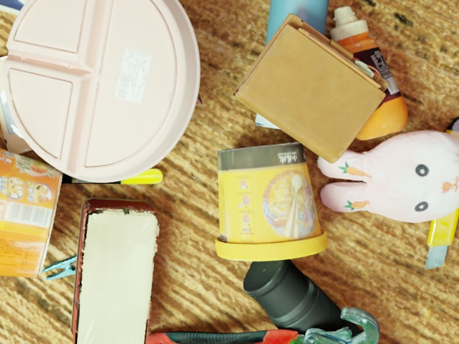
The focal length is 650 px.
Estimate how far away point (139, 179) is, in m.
0.758
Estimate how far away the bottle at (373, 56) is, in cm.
72.5
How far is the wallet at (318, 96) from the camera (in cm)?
67.6
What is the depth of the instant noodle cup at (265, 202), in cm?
71.1
